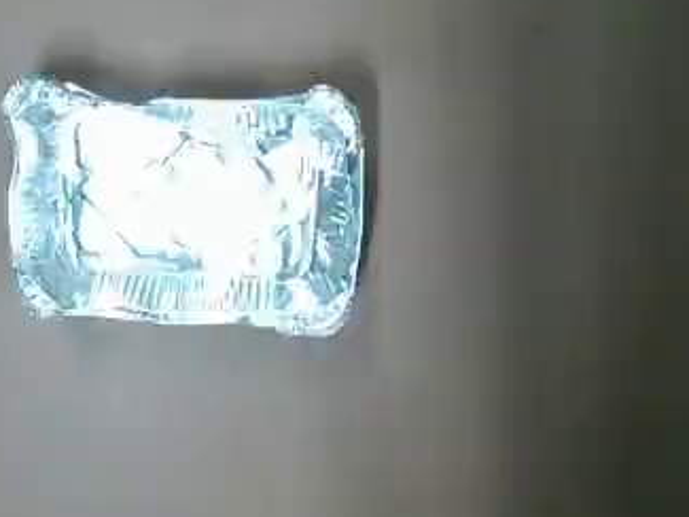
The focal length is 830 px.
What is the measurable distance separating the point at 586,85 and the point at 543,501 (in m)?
0.295

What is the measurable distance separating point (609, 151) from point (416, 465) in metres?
0.253

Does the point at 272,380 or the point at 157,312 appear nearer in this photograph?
the point at 157,312

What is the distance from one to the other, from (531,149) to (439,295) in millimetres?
113

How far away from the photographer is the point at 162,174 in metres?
0.542

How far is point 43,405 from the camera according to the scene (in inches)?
23.02

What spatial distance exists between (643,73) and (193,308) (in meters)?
0.322

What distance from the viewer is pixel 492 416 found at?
602 millimetres

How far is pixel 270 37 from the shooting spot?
1.751 ft

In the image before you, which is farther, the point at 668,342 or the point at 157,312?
the point at 668,342

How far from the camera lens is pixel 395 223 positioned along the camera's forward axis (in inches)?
22.29

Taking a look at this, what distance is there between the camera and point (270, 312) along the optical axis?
535 millimetres

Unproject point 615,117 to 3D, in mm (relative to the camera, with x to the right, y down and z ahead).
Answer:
(171, -89, 559)

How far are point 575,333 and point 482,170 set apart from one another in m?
0.133

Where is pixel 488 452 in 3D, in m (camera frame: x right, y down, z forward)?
(0.103, 0.141, 0.608)

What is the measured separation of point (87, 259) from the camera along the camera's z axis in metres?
0.555

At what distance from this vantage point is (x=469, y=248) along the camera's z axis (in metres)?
0.573

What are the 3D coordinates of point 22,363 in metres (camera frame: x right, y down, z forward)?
(-0.236, 0.077, 0.576)

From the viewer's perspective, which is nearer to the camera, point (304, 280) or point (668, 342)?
point (304, 280)

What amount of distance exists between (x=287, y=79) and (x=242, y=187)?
0.075 m

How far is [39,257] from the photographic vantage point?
0.525 m
